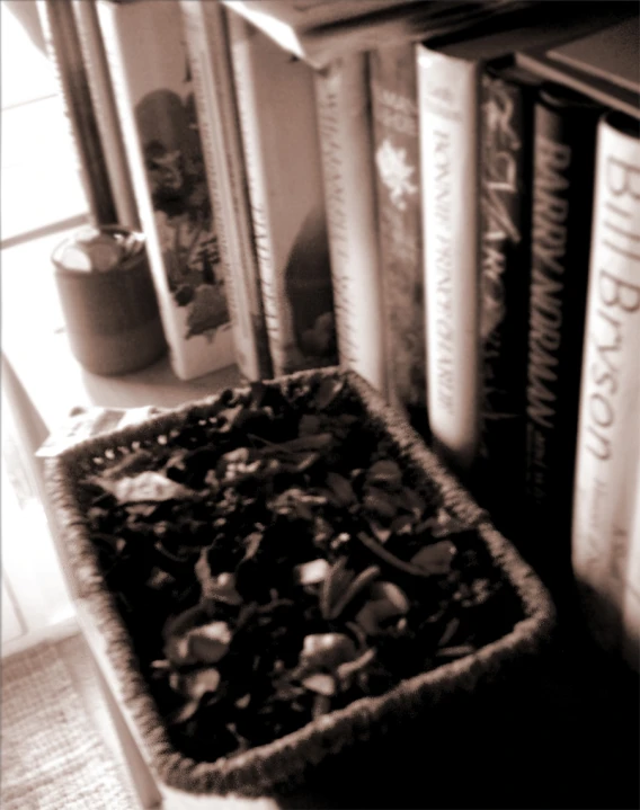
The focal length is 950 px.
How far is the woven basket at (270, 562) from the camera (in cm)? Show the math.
Opposite edges: (235, 390), (379, 776)
Physical size ~ 16.5 cm
Size in the image = sqrt((379 - 235)**2 + (776 - 390)**2) = 412 px
Depth = focal length * physical size / size in the image = 950 * 16.5 / 412 = 38.0 cm
